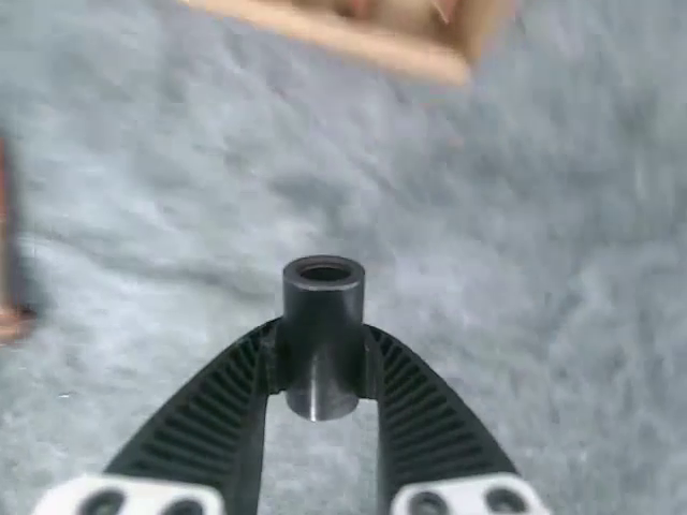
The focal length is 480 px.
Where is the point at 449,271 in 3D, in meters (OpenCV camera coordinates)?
(0.036, 0.005, 0.180)

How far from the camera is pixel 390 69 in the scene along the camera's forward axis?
167 mm

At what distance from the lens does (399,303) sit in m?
0.183

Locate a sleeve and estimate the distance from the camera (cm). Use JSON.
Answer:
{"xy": [323, 311], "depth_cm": 10.2}

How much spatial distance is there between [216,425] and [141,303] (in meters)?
0.114

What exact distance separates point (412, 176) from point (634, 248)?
8.5 cm

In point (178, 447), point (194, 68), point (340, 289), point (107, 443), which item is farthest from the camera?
point (107, 443)

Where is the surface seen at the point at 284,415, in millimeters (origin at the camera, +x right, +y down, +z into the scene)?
(-28, 63, 194)

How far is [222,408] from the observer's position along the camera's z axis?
9.0 cm

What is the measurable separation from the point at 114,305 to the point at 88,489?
0.128m

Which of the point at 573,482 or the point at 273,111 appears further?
the point at 573,482

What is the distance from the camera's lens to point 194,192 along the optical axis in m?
0.176

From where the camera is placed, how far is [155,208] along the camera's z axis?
17.7cm

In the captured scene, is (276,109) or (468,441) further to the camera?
(276,109)

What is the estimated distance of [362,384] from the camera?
4.40 inches

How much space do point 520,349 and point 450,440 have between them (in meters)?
0.112

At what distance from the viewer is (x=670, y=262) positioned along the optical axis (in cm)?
17.7

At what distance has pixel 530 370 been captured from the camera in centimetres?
18.7
